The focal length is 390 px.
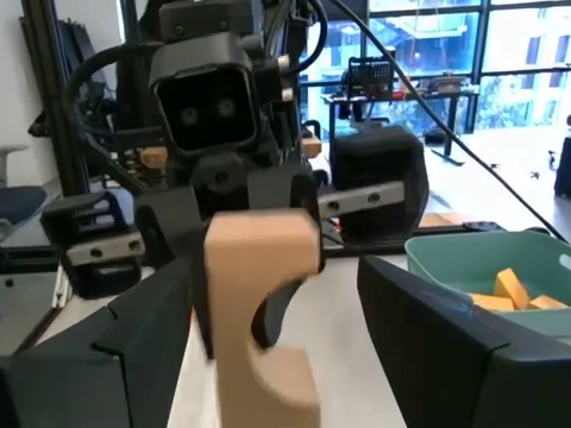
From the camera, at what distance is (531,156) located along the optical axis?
151.99 inches

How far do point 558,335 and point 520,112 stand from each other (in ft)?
15.286

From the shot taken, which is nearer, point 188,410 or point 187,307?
point 187,307

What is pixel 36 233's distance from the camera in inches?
82.55

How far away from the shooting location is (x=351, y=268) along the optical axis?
2.099ft

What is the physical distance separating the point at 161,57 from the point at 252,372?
0.136 meters

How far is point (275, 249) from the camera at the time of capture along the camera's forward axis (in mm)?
107

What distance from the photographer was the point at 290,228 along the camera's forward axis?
0.361 ft

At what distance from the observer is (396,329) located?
3.55 inches

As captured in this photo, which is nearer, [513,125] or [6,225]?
[6,225]

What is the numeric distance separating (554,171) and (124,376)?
14.099ft

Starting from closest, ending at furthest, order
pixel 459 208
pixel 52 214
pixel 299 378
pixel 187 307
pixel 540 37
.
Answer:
pixel 187 307 < pixel 299 378 < pixel 52 214 < pixel 459 208 < pixel 540 37

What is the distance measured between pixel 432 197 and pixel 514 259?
284.8 centimetres

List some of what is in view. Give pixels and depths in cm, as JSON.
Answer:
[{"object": "tan block", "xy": [257, 274], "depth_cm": 10.9}]

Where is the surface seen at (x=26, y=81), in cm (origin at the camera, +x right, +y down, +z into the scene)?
(-216.0, -111.0, 300.3)

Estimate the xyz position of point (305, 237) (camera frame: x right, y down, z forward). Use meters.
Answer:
(0.005, 0.006, 0.107)

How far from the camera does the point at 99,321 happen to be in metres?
0.064

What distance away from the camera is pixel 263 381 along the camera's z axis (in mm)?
116
